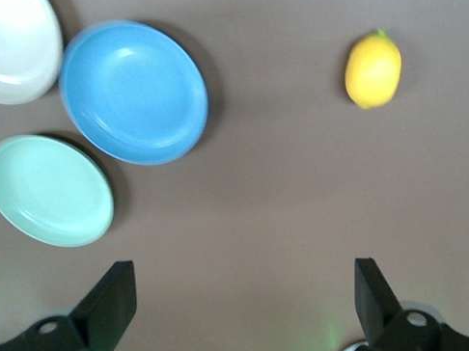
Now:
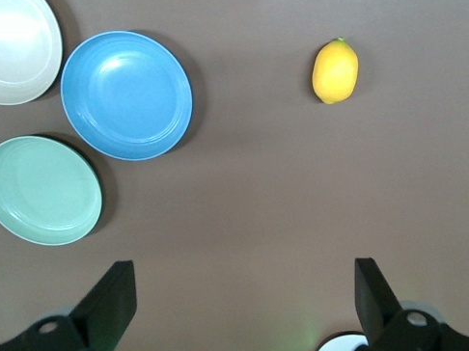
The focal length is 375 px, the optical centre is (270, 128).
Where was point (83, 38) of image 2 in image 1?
[84, 28]
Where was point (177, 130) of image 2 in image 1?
[190, 133]
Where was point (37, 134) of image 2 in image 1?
[41, 133]
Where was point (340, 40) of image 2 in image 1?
[380, 34]
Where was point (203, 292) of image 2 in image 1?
[221, 296]
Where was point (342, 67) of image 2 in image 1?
[382, 68]
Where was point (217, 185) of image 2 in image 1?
[236, 190]
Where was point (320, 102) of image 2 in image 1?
[354, 105]
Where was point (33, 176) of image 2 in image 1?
[40, 177]
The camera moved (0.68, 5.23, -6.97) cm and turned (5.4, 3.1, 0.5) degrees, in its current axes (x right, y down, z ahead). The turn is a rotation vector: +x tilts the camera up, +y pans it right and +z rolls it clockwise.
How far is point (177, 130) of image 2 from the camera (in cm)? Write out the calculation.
Match in image 1: (190, 133)
Lens distortion: small
With the camera's turn undone = (190, 133) rotated by (-5.4, -3.1, -0.5) degrees = (168, 170)
Shift in y = 170 − 130 = 40 px
Pixels from centre = 170 − 128 = 42 px
Depth = (focal length × move down − pixels from centre × move ahead) ÷ shift = (375 × 5.23 − 42 × (-6.97)) ÷ 40 = (1961.25 − (-292.74)) ÷ 40 = 2253.99 ÷ 40 = 56.3 cm
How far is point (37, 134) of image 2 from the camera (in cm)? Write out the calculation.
Match in image 1: (41, 133)
Lens distortion: small
With the camera's turn undone = (41, 133) rotated by (-5.4, -3.1, -0.5) degrees = (11, 172)
Shift in y = 172 − 134 = 38 px
Pixels from centre = 172 − 128 = 44 px
Depth = (focal length × move down − pixels from centre × move ahead) ÷ shift = (375 × 5.23 − 44 × (-6.97)) ÷ 38 = (1961.25 − (-306.68)) ÷ 38 = 2267.93 ÷ 38 = 59.7 cm
